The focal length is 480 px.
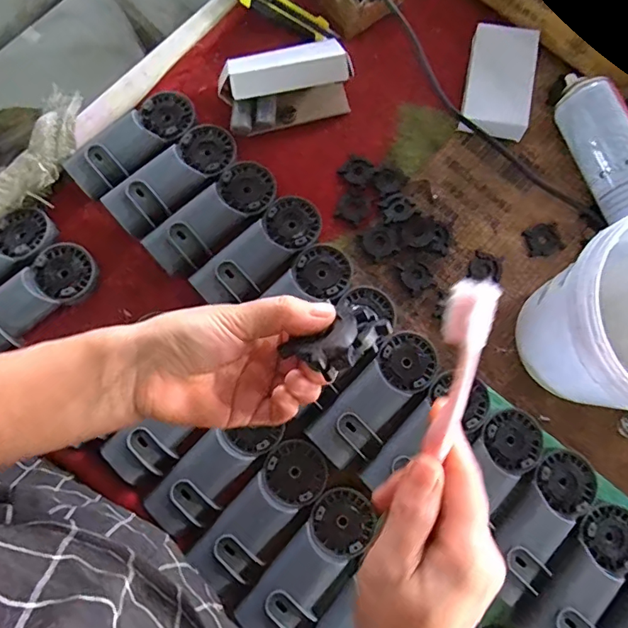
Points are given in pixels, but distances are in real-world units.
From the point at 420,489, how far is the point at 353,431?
25.7 centimetres

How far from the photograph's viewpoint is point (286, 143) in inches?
22.97

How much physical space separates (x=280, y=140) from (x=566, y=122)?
12.95 inches

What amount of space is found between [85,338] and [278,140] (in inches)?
15.86

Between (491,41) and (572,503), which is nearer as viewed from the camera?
(572,503)

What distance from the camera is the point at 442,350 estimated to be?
1.781ft

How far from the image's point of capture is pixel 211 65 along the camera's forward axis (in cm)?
59.5

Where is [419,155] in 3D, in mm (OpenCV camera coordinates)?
(131, -196, 594)

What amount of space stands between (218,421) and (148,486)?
0.825ft

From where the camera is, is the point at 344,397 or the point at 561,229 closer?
the point at 344,397

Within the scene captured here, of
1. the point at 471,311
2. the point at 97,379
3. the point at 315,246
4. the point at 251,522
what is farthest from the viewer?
the point at 315,246

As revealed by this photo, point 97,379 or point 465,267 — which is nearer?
point 97,379

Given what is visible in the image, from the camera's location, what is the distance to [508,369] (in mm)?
535

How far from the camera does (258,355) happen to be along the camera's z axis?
29.6 centimetres

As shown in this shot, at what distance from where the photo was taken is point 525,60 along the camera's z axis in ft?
1.882

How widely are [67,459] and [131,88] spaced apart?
0.431 meters

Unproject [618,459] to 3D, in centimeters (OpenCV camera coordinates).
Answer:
(32.1, 15.3, 50.5)

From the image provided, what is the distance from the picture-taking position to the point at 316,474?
496 millimetres

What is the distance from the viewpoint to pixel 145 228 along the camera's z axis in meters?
0.539

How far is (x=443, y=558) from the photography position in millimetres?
220

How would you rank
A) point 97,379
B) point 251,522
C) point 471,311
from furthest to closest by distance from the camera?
point 251,522
point 97,379
point 471,311

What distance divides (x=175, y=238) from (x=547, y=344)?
1.310ft

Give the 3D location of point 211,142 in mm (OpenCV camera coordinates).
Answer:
(-122, -203, 568)
